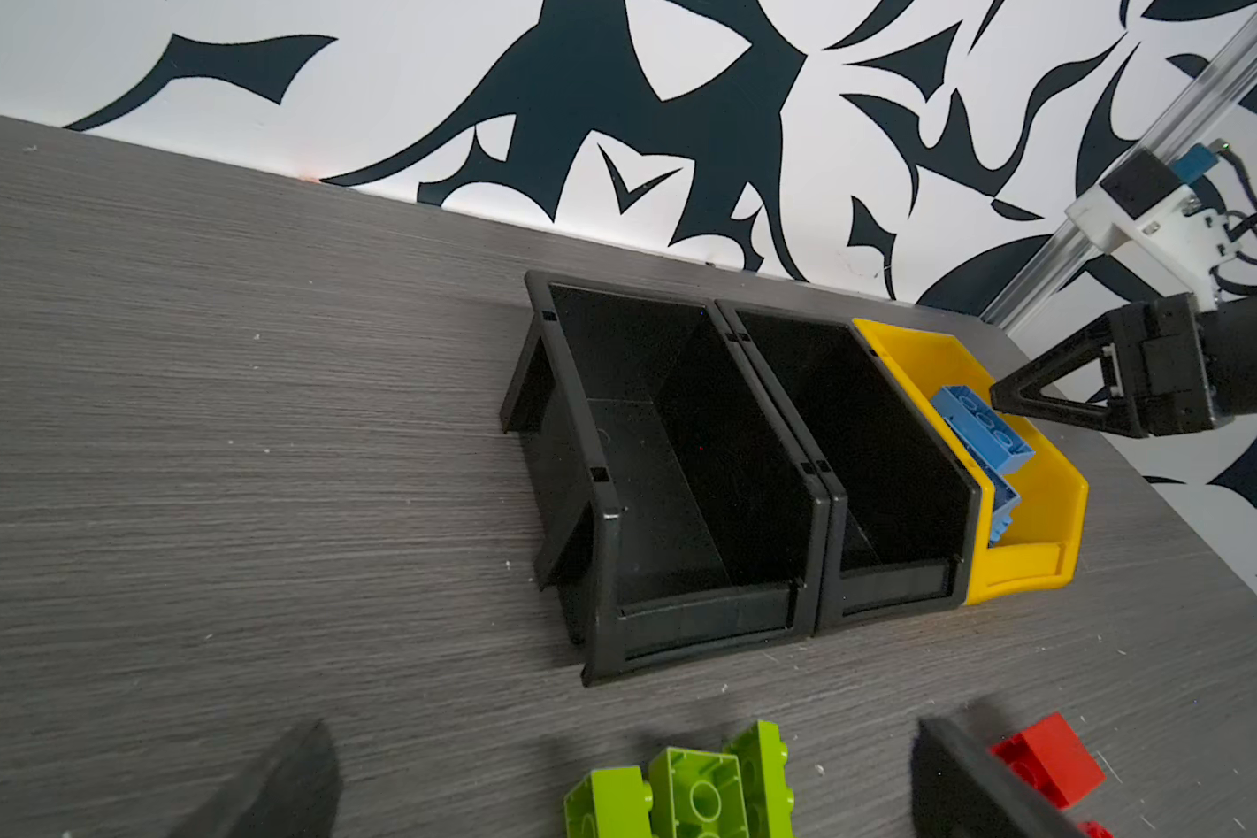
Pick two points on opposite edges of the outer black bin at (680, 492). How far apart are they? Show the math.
Actual size ≈ 18.1 cm
Opposite edges: (626, 290), (709, 653)
Size in the image = √((709 − 626)² + (653 − 290)²) = 372 px
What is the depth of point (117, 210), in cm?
33.9
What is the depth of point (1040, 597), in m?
0.43
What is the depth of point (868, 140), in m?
0.61
